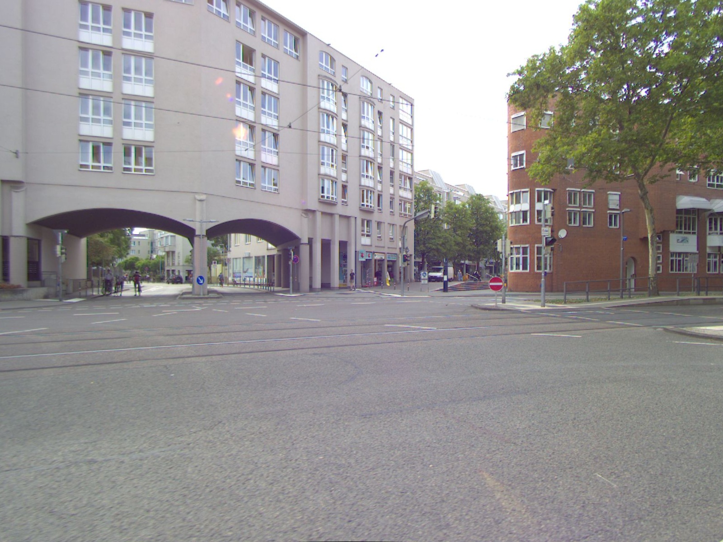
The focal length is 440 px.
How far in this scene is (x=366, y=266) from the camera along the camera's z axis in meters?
44.3

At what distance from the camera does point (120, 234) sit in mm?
65467

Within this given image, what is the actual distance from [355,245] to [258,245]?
15.5m

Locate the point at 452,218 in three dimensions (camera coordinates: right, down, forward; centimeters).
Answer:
(1417, -788, 6989)

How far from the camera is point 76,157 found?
87.2 feet

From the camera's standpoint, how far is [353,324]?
39.2 feet

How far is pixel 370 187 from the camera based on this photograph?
43624 mm

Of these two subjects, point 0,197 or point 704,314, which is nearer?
point 704,314

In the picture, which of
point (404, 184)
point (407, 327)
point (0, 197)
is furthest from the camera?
point (404, 184)

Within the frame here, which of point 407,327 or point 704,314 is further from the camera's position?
point 704,314

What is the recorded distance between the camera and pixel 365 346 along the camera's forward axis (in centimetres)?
865

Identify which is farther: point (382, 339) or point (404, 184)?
point (404, 184)

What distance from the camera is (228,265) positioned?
60465 millimetres

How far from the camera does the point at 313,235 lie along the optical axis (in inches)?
1470

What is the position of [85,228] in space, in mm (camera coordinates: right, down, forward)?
(-22442, -3350, 35795)

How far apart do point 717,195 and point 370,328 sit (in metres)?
52.4

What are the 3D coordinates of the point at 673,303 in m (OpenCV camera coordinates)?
(14.24, 1.41, 20.58)

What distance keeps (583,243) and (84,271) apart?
153 ft

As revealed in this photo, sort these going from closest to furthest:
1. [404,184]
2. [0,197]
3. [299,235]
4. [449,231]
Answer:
1. [0,197]
2. [299,235]
3. [404,184]
4. [449,231]

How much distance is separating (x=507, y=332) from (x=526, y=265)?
32.0 metres

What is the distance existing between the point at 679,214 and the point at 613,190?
39.3ft

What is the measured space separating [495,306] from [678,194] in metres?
38.5

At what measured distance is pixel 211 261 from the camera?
197 ft
